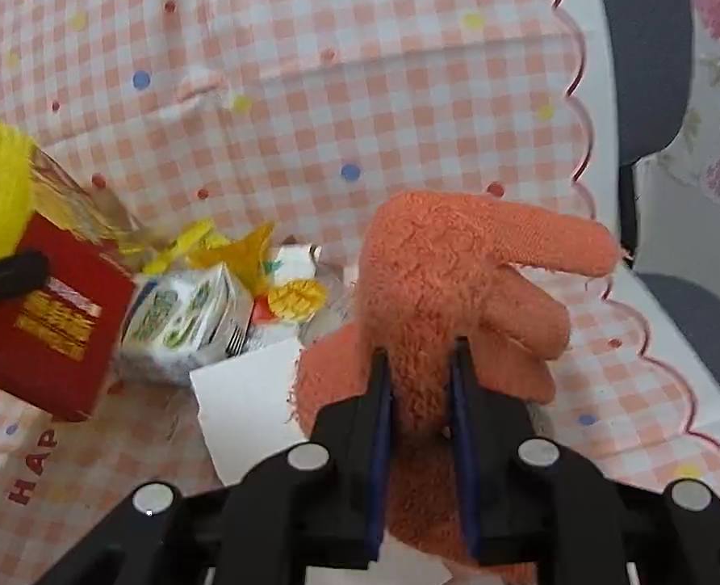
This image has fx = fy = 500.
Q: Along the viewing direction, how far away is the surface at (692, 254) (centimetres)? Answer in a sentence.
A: The surface at (692, 254) lies at roughly 59.6 cm from the camera.
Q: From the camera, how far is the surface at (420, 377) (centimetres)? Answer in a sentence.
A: Seen from the camera, the surface at (420, 377) lies at a depth of 11.3 cm.
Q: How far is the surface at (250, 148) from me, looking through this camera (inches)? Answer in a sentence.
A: The distance between the lens and the surface at (250, 148) is 14.7 in.
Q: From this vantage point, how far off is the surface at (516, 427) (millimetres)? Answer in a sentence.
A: The distance from the camera to the surface at (516, 427) is 87 mm.
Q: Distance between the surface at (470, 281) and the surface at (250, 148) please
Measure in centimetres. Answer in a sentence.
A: The surface at (250, 148) lies at a distance from the surface at (470, 281) of about 29.4 cm.
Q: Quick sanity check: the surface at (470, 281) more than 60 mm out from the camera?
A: Yes
